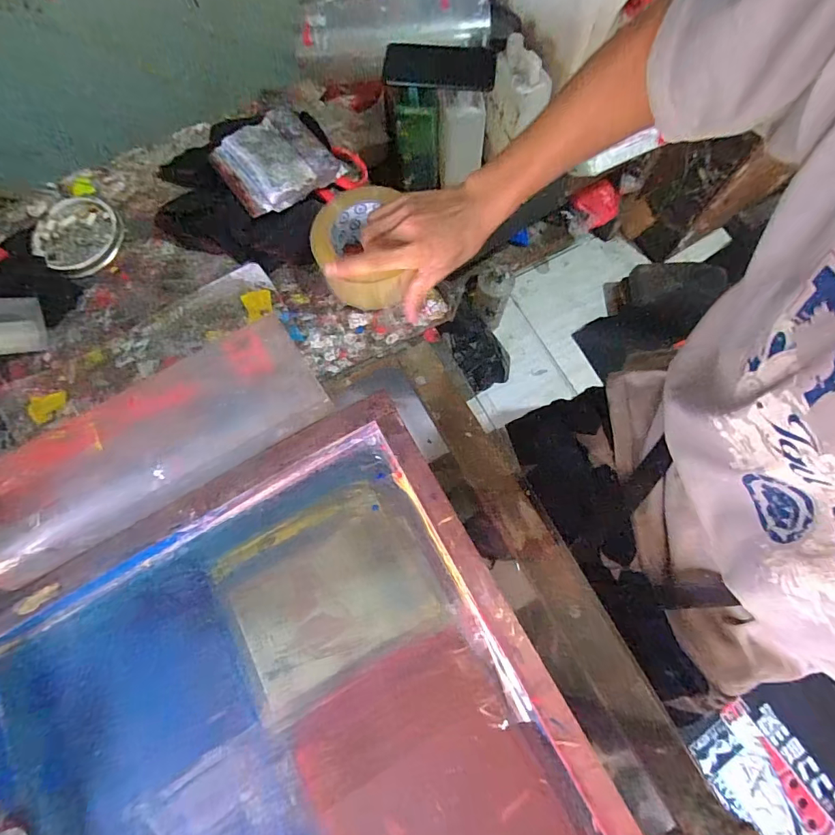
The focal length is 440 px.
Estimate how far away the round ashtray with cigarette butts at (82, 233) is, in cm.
51.0
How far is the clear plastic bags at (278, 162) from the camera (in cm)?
49.8
